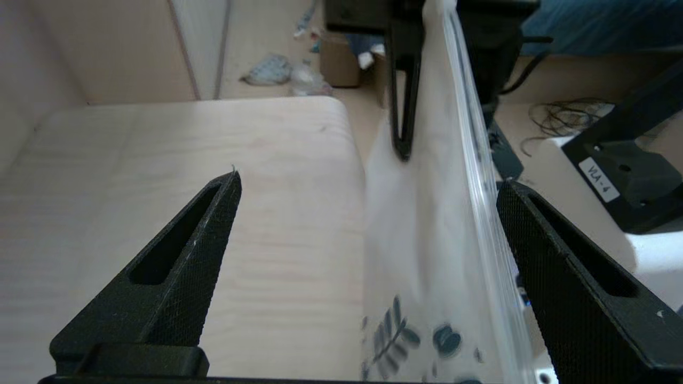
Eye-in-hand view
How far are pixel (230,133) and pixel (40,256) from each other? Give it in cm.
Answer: 20.5cm
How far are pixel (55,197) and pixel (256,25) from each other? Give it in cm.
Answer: 206.5cm
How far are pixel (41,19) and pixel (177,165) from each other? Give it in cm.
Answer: 20.0cm
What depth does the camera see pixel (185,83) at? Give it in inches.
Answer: 16.6in
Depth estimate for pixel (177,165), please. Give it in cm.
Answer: 35.9cm
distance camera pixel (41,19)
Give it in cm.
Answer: 35.0cm
